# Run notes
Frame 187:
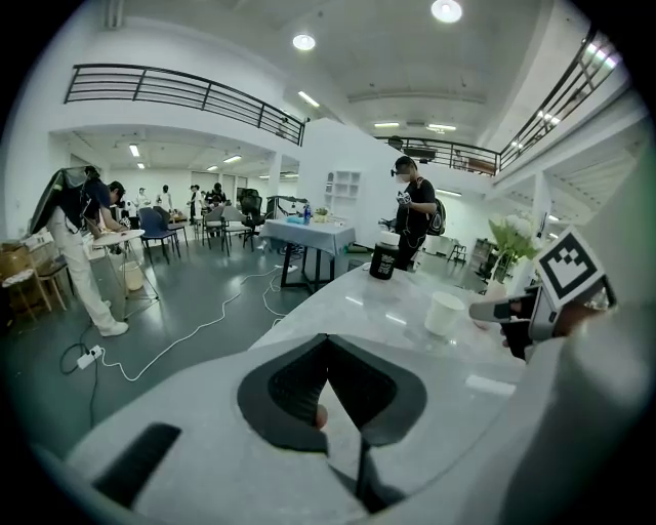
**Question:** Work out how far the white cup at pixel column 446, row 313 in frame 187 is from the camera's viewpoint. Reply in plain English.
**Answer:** 0.25 meters or so.

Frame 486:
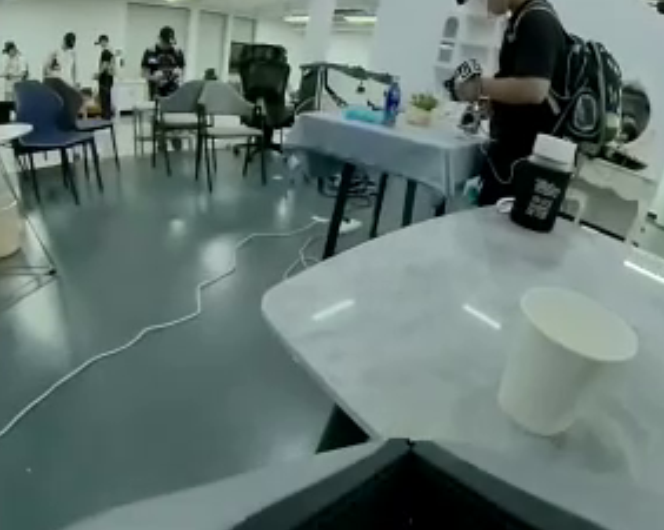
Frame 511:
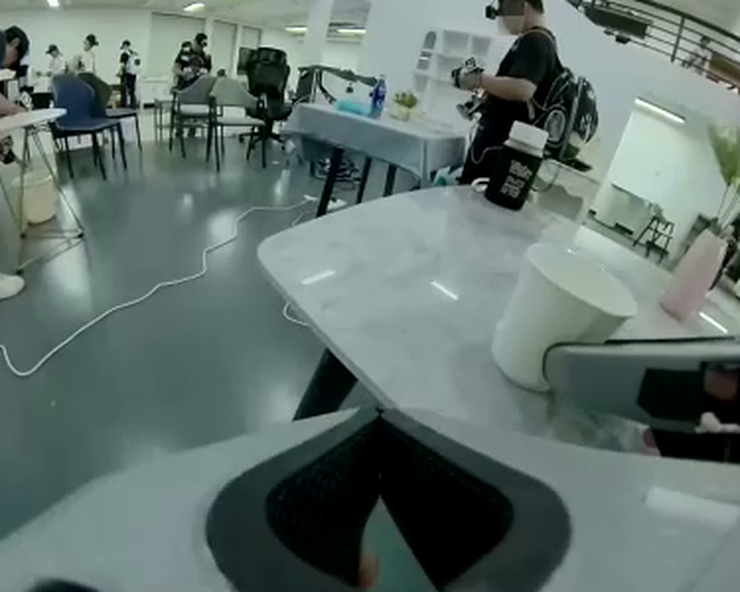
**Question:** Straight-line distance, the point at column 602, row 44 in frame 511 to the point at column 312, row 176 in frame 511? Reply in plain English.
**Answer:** Straight line: 3.51 meters.

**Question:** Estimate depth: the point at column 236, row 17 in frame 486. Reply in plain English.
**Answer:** It's roughly 4.58 meters from the lens.

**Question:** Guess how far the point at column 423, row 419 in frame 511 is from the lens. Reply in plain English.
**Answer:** That's 0.10 meters.

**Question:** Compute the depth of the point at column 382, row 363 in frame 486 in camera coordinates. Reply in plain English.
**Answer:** Around 0.24 meters.

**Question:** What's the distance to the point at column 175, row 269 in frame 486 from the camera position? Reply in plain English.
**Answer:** 1.71 meters, roughly.

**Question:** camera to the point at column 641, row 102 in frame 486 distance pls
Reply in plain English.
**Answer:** Approximately 2.28 meters.

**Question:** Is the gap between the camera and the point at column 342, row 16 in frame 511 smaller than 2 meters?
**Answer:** No

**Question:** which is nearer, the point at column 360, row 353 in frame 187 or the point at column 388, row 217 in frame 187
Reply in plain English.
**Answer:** The point at column 360, row 353 in frame 187 is the nearer one.

